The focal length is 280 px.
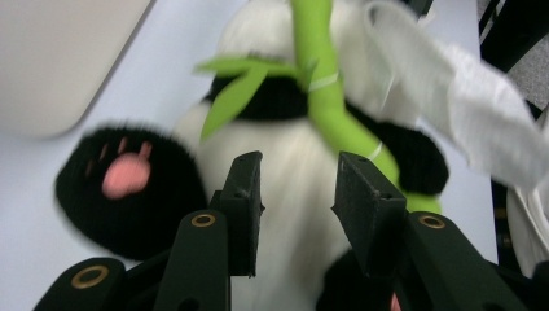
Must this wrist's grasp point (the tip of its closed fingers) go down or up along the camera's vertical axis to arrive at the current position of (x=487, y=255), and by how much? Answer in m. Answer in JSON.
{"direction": "down", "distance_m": 0.070}

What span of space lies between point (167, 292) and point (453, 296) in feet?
0.161

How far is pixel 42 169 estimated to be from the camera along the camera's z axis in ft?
0.767

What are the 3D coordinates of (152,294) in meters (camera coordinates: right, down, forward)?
(-0.027, 0.031, 0.061)

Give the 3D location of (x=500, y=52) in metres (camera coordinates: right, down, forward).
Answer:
(0.339, -0.153, 0.414)

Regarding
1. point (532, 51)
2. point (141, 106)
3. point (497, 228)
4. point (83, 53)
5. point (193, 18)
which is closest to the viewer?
point (83, 53)

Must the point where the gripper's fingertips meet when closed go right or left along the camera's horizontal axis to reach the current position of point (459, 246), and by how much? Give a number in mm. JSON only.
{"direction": "right", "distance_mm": 30}

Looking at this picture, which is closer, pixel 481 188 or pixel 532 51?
pixel 481 188

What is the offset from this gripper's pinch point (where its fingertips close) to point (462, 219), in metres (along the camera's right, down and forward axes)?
(0.140, 0.045, 0.108)

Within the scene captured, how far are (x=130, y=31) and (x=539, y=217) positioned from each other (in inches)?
16.77

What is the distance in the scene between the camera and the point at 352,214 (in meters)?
0.087

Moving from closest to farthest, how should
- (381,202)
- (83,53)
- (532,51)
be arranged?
(381,202) < (83,53) < (532,51)

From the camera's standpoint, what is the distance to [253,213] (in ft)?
0.264

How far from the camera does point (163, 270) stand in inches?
2.58

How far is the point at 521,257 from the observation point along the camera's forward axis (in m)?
0.278

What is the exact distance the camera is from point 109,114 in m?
0.248

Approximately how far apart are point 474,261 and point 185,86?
0.816 ft

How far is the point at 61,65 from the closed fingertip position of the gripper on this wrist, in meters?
0.205

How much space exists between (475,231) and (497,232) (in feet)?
0.438

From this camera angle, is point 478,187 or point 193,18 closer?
point 478,187

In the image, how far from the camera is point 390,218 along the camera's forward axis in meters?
0.072

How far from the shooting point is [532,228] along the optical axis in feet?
0.886

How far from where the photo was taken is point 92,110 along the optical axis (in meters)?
0.248

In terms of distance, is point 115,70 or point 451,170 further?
point 115,70

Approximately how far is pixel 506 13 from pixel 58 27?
1.657ft

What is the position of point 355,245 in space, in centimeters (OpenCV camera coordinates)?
(2.5, 2.7, 8.4)
